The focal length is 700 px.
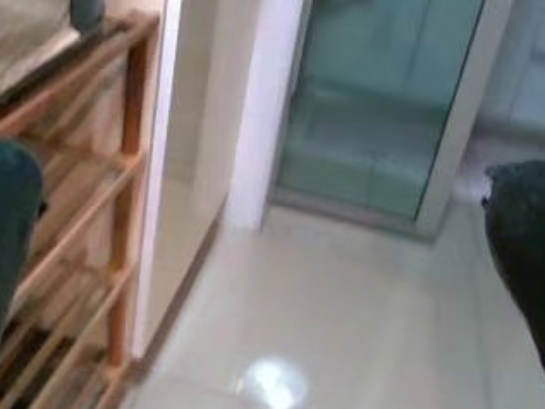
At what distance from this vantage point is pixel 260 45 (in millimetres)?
1245

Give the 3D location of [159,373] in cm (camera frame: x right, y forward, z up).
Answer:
(-17.8, 110.3, -26.0)

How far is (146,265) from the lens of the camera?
37.46 inches

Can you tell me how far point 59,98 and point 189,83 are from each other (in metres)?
0.344

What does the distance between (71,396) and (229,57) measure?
537mm

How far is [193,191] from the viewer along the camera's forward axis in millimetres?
1065

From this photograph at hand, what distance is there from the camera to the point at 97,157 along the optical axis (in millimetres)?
823

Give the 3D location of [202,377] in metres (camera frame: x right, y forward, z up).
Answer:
(-0.113, 1.115, -0.266)

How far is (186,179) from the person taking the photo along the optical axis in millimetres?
1011

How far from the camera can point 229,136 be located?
4.055ft

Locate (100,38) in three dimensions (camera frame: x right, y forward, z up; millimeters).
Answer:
(-177, 688, 169)

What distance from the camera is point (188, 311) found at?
47.89 inches

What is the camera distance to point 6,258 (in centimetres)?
8.9

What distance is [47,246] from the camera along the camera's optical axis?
0.727 metres
